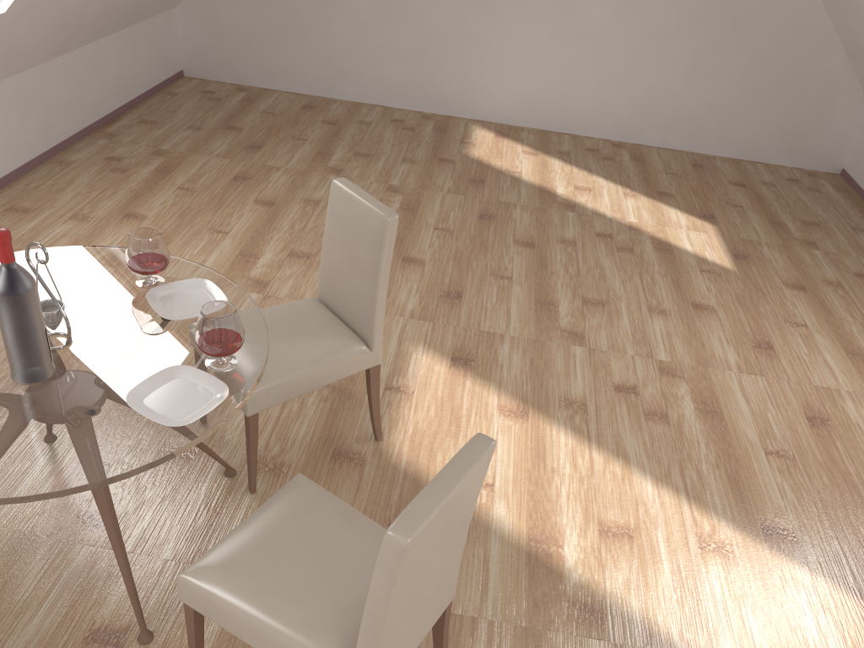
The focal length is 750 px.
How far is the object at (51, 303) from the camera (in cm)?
205.9
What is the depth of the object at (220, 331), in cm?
210.5
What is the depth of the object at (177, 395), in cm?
199.4
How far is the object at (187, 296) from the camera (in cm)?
238.4
